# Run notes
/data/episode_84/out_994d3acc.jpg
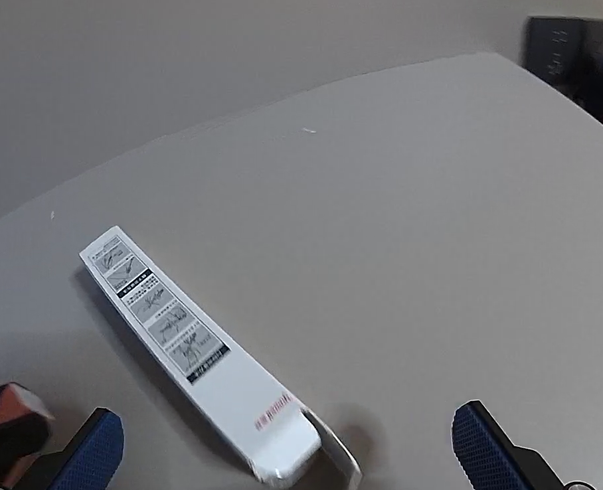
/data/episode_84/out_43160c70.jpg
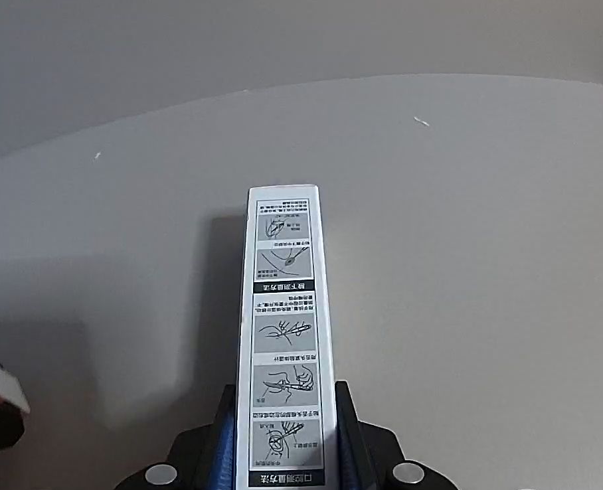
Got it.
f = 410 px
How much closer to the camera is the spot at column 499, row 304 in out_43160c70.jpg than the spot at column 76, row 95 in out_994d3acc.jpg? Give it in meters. 0.105 m.
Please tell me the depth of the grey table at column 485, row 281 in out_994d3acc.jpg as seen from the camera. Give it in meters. 0.173 m.
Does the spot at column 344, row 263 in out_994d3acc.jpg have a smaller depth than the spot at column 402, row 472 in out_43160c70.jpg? No.
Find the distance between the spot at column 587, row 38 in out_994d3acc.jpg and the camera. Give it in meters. 0.329 m.
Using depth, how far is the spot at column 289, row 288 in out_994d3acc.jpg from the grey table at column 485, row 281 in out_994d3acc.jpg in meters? 0.091 m.
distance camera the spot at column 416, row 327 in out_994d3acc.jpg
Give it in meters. 0.164 m.
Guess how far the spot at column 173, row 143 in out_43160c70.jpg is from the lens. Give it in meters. 0.227 m.
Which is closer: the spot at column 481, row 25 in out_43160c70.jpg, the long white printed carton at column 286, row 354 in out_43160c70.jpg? The long white printed carton at column 286, row 354 in out_43160c70.jpg.
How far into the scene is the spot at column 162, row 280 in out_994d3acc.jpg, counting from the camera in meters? 0.168 m.
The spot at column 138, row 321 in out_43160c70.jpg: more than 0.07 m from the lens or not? Yes.
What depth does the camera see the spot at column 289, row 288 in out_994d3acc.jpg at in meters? 0.188 m.
